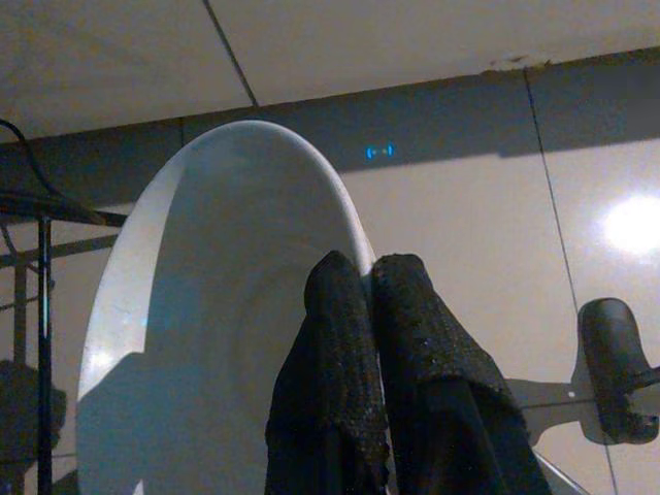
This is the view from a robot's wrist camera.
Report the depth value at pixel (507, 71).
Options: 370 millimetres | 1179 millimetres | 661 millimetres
661 millimetres
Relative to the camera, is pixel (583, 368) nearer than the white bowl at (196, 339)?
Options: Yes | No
No
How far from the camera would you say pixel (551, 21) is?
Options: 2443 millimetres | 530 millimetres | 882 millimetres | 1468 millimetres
530 millimetres
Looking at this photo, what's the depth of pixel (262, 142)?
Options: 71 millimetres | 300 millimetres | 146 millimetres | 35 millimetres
146 millimetres
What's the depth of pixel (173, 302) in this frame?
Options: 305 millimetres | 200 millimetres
200 millimetres
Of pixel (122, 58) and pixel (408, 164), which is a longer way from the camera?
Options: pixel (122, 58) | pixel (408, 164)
pixel (408, 164)
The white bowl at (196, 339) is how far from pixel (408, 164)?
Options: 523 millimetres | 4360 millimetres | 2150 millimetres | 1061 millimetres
523 millimetres
